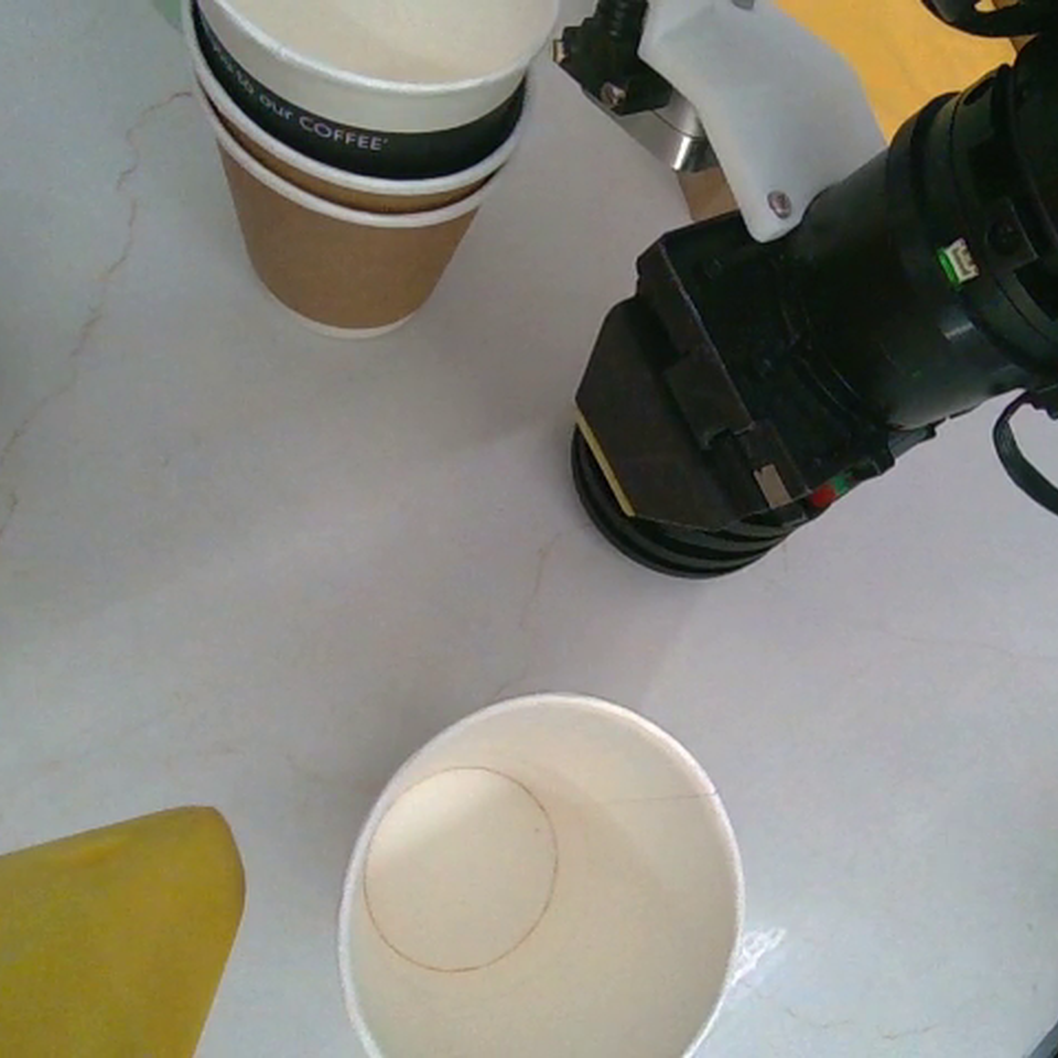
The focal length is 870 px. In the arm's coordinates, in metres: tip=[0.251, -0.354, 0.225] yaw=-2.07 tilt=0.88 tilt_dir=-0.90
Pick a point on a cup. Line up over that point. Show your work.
Cup: at (397, 89)
Spot straight below the gripper: (395, 843)
Gap right in the image ≈ -0.034 m
Gap up in the image ≈ 0.156 m
Image right, in the arm's axes = (cos(yaw), sin(yaw)) = (cos(-2.07), sin(-2.07)) = (-0.479, -0.878)
Image up, in the arm's axes = (-sin(yaw), cos(yaw)) = (0.878, -0.479)
Move = gap right × image right + gap up × image up = -0.034 × (-0.479, -0.878) + 0.156 × (0.878, -0.479) = (0.153, -0.045) m
New position = tip + move = (0.251, -0.354) + (0.153, -0.045) = (0.404, -0.399) m
Distance to move = √(0.153² + (-0.045)²) = 0.159 m
Already lined up (within 0.02 m)? 0.159 ≥ 0.02, so no
